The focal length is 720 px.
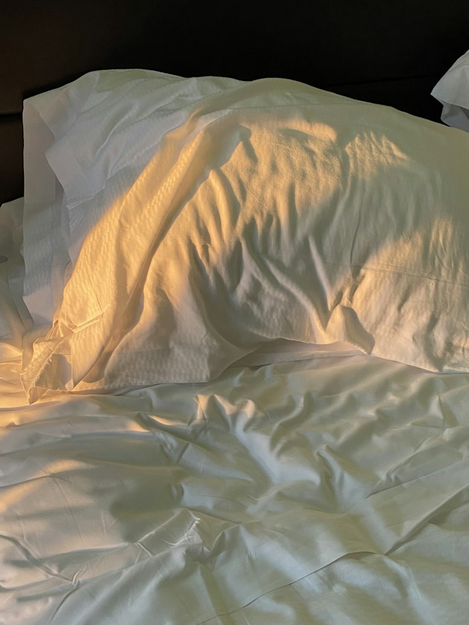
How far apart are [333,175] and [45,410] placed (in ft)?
1.47

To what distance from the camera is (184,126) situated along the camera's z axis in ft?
2.92

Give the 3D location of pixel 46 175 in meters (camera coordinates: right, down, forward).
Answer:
(-0.28, -0.20, 1.08)

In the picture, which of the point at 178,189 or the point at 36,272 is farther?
the point at 36,272

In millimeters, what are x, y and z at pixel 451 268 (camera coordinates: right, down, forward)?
(269, -54, 900)

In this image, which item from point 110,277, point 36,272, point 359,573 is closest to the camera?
point 359,573

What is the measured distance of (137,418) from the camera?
0.85m

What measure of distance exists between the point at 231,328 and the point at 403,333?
0.72ft

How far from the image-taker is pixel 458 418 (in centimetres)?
88

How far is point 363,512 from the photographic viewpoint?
0.77m

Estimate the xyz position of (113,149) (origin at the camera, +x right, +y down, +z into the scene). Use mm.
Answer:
(-159, -213, 946)

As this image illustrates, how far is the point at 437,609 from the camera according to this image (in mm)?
673

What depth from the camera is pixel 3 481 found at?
0.79 meters

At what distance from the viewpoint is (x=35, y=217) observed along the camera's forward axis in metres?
1.07

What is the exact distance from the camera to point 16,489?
0.77 meters

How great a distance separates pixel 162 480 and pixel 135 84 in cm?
55

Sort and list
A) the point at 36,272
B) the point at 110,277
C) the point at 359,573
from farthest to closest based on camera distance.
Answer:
the point at 36,272 → the point at 110,277 → the point at 359,573

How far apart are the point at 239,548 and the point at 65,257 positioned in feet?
1.54

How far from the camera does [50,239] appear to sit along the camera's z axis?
3.37ft

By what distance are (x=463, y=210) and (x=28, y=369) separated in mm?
579

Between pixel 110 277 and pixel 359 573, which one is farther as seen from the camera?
pixel 110 277

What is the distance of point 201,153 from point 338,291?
24cm

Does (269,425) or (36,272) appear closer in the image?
(269,425)
